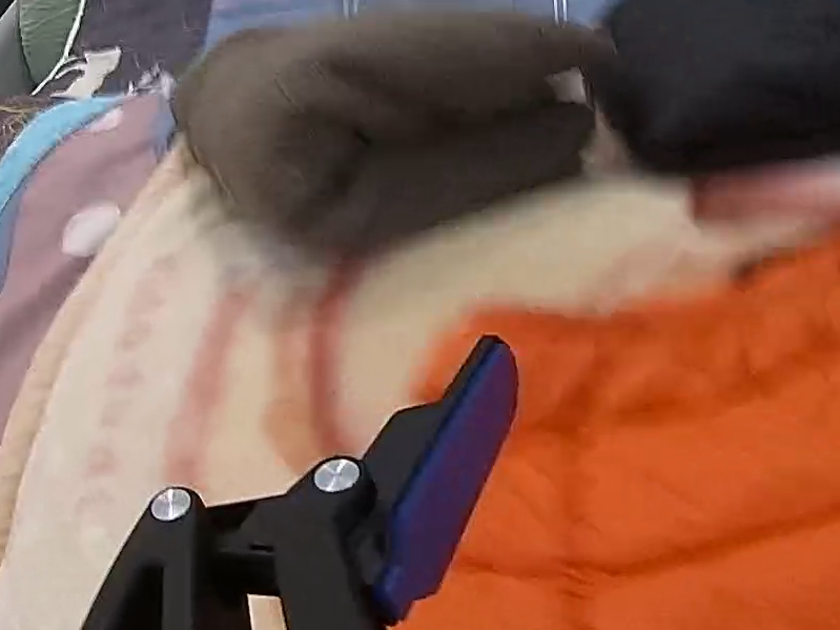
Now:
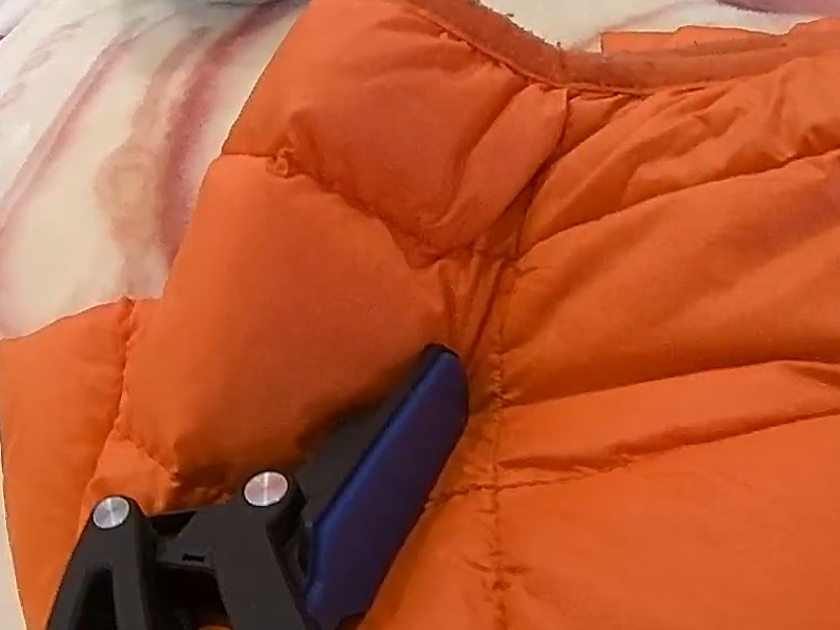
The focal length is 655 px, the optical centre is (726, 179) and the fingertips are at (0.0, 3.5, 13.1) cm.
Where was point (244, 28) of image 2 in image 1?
[336, 290]
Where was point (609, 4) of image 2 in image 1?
[614, 244]
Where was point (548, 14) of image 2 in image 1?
[569, 256]
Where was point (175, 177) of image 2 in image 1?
[330, 427]
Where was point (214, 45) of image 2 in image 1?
[318, 305]
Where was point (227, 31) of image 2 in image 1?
[323, 290]
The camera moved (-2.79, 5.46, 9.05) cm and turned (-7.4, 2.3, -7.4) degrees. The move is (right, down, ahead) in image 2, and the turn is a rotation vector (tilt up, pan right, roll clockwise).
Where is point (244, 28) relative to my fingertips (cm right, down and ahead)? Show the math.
In image 1: (336, 290)
Lens distortion: too large to triangulate
Depth ≈ 21.3 cm
Right of the camera ≈ -20.2 cm
Down from the camera ≈ -6.3 cm
Offset = (right, down, depth) − fingertips = (-20.2, -6.3, 21.3) − (0.0, 3.5, 13.1) = (-20.2, -9.8, 8.2) cm
Between the fingers? no
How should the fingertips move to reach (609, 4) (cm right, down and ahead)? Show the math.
In image 1: (614, 244)
Lens distortion: small
Corrected for the turn = (614, 244) rotated by (7.4, -2.3, 7.4) degrees = (585, 143)
Parallax in y = 143 − 4 = 139 px
Pixels from centre = 143 − 179 = -36 px
Depth = (focal length × move down − pixels from centre × move ahead) / parallax = (655 × 5.46 − (-36) × 9.05) / 139 = (3576.3 − (-325.8)) / 139 = 3902.1 / 139 = 28.1 cm
Right of the camera ≈ -5.2 cm
Down from the camera ≈ -7.8 cm
Offset = (right, down, depth) − fingertips = (-5.2, -7.8, 28.1) − (0.0, 3.5, 13.1) = (-5.2, -11.3, 15.0) cm
Between the fingers? no
